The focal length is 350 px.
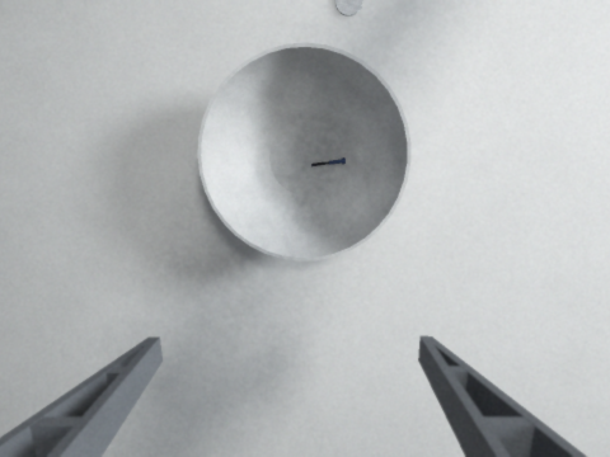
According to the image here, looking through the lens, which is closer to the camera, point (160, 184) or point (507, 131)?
point (507, 131)

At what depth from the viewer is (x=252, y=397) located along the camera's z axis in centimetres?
41.0

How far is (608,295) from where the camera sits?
1.178 feet

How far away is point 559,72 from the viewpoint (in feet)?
1.050

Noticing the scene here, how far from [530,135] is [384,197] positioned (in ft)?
0.523

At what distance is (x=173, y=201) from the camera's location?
367 mm

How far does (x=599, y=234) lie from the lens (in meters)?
0.347

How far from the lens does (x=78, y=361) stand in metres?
0.415

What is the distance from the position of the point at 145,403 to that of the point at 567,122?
21.62 inches

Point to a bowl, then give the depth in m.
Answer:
(298, 131), 0.341 m

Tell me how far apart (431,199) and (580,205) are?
14.4 cm

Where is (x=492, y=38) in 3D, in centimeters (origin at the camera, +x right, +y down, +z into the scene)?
(17.2, -17.4, 31.8)

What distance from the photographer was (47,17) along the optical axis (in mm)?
338

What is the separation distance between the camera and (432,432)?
0.405 meters

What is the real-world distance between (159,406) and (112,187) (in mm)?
267

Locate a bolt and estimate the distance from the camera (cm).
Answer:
(331, 163), 34.0 cm

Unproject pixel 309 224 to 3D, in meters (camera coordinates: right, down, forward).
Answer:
(0.004, -0.004, 0.343)
